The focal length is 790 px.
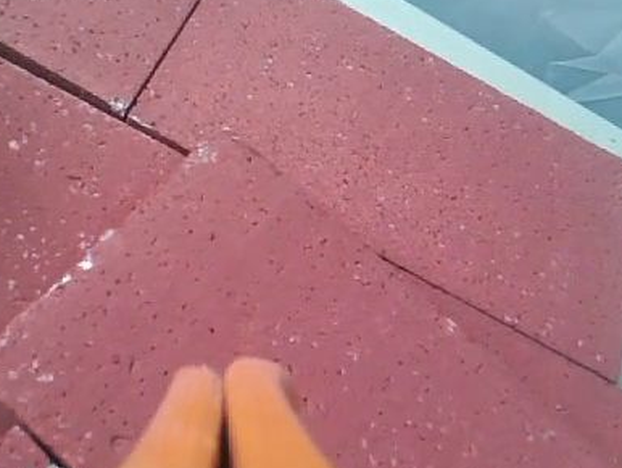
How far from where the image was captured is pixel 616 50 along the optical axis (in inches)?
19.76

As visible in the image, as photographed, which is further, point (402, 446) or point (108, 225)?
point (108, 225)

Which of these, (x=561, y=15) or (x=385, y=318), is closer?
(x=385, y=318)

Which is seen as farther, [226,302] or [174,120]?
[174,120]

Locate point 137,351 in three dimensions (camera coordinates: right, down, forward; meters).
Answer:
(-0.051, 0.035, 0.233)

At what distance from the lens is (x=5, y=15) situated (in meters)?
0.318

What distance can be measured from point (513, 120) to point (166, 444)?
13.30 inches

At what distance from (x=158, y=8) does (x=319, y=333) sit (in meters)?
0.174

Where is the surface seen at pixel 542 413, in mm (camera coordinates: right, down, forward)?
(76, 60, 277)

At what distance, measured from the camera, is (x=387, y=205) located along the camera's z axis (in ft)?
1.149

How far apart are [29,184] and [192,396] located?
0.713 feet

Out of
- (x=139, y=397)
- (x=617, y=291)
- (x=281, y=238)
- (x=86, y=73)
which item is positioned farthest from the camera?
(x=617, y=291)

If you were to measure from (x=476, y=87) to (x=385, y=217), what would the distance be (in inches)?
3.71

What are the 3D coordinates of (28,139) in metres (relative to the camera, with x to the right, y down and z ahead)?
(-0.110, -0.037, 0.301)

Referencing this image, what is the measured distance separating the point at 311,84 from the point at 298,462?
289 millimetres

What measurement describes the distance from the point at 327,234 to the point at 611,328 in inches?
6.37

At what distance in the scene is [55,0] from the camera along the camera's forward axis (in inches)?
12.98

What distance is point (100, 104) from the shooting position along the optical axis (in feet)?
1.050

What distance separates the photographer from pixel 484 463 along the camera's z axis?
261mm

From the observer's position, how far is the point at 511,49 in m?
0.528

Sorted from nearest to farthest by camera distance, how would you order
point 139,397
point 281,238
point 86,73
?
point 139,397
point 281,238
point 86,73

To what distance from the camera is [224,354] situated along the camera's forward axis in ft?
0.797

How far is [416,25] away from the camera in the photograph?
0.478 m
